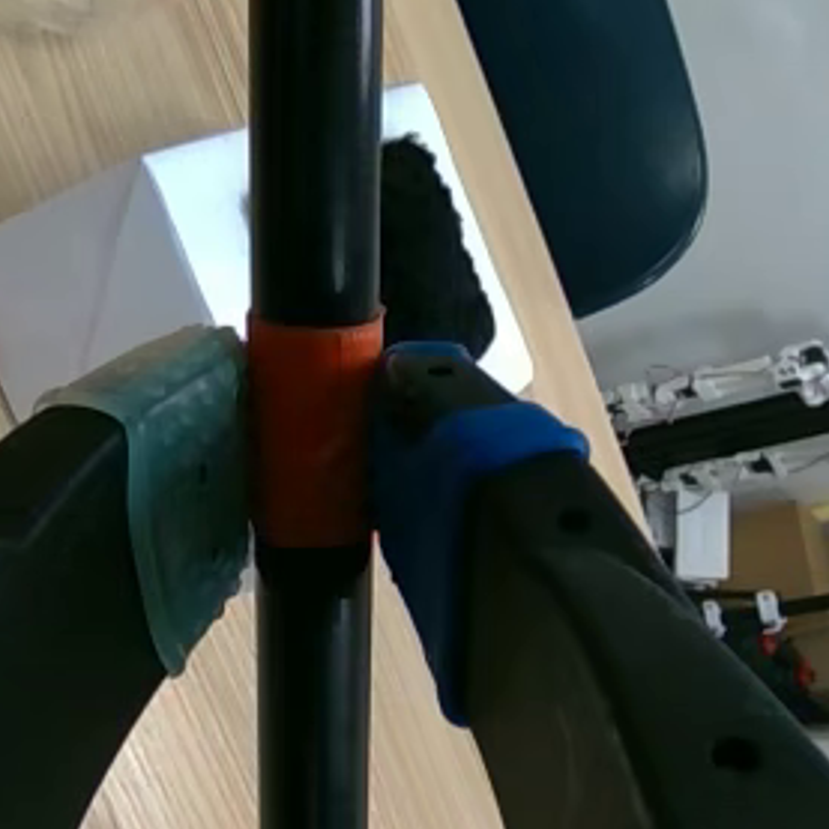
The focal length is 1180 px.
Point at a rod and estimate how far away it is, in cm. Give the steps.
Pixel: (318, 88)
Opposite edges: (246, 356), (378, 356)
Size in the image = 378 - 246 = 132 px
Physical size ≈ 1.3 cm
Depth = focal length * physical size / size in the image = 1180 * 1.3 / 132 = 11.6 cm
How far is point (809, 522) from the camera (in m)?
2.417
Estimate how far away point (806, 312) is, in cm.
193.5
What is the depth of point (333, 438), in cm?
11.8
